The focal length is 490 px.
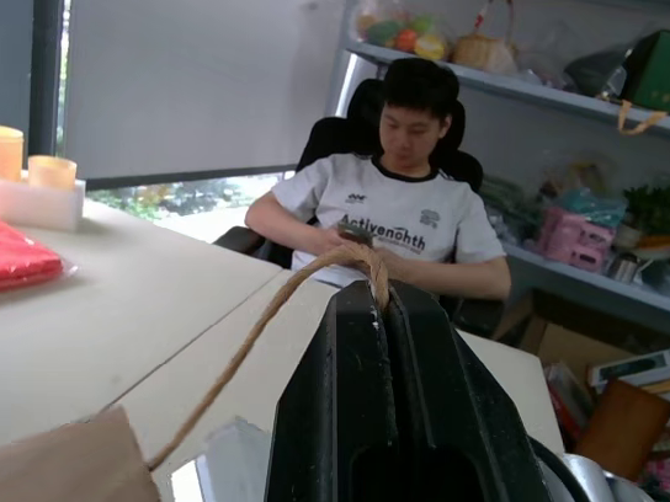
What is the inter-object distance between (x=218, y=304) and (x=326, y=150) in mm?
731

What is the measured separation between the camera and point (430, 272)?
3.472ft

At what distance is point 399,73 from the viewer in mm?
1051

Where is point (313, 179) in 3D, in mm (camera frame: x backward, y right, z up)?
(-1174, -52, 173)

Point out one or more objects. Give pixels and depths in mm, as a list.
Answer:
- seated person (394,223): 1110 mm

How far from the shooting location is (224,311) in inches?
22.53

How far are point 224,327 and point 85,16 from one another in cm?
77.4

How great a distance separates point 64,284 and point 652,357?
138.8 cm

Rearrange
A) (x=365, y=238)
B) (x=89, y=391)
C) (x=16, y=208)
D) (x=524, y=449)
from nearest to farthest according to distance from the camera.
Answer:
(x=524, y=449)
(x=89, y=391)
(x=16, y=208)
(x=365, y=238)

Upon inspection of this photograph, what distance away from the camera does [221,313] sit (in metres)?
0.570

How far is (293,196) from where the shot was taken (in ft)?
3.880

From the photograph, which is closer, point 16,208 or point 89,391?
point 89,391

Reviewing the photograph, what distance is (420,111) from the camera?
104.6cm

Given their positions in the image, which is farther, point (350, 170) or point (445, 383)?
point (350, 170)

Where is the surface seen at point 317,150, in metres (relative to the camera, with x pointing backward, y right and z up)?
(-1.238, -0.046, 0.253)

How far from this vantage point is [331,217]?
113.7 cm

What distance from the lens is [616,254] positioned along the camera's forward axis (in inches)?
57.92

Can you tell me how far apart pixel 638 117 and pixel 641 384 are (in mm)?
687
